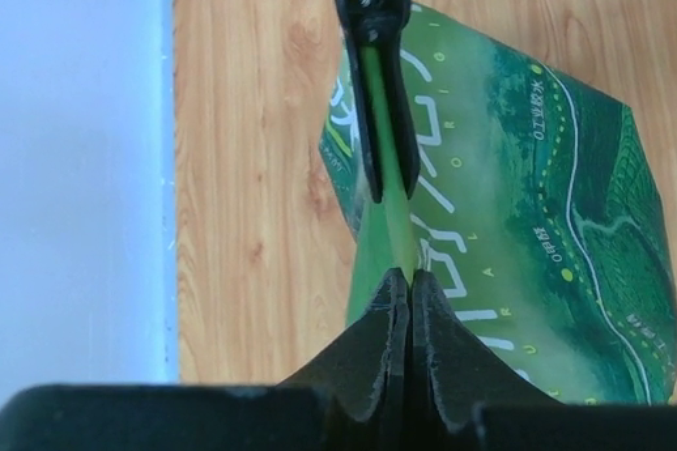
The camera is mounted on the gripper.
### Does 20 mm of forward motion undershoot the green bag at (537, 234), in terms of where the gripper's fingertips end up?
yes

### is the robot hand on the right or left of the green bag at (537, 234) in this shot?
left

